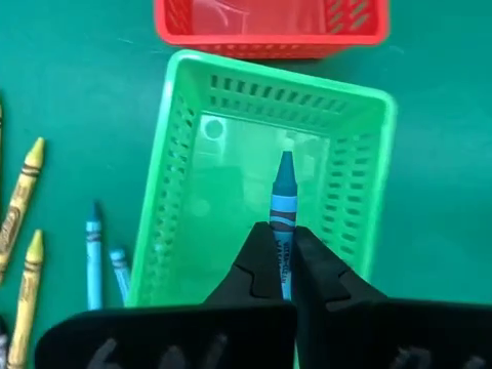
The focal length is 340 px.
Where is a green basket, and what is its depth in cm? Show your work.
Location: (361, 185)
Edges: (148, 175), (379, 214)
Apparent size = sqrt((379 - 148)**2 + (214 - 175)**2) = 234 px
True size ~ 11.2 cm
Depth = focal length * true size / apparent size = 340 * 11.2 / 234 = 16.3 cm
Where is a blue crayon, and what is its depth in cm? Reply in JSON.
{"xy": [283, 209], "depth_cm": 9.9}
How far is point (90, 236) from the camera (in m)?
0.198
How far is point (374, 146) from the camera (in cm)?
16.5
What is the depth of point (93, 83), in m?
0.205
